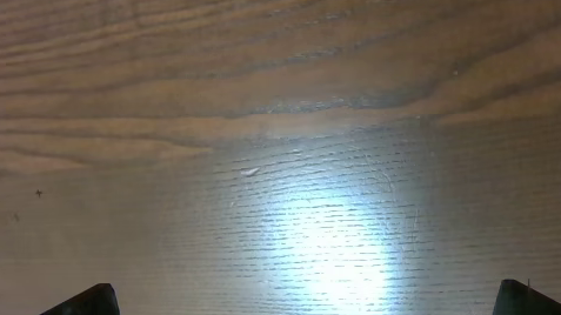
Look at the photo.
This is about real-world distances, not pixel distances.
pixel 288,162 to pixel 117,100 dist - 12 centimetres
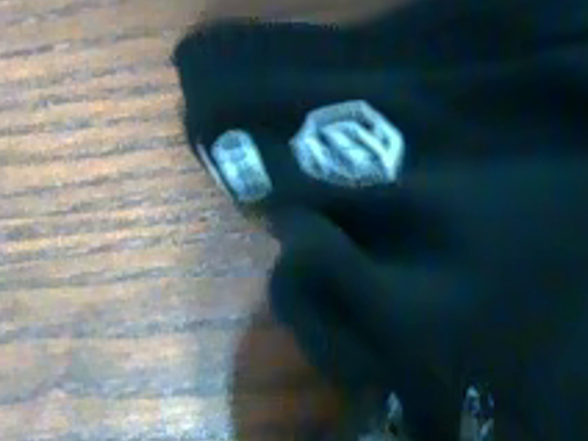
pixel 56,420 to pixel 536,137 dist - 11 centimetres
